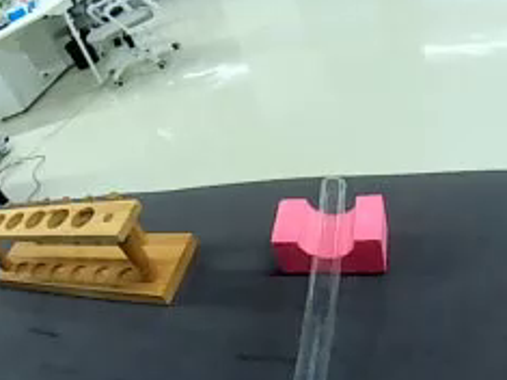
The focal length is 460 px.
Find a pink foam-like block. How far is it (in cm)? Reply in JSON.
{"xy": [361, 253], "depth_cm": 30.2}
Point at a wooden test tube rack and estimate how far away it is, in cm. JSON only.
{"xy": [78, 266], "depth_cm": 42.9}
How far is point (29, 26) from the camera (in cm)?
350.7
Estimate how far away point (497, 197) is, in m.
0.31
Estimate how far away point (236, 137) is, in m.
2.05
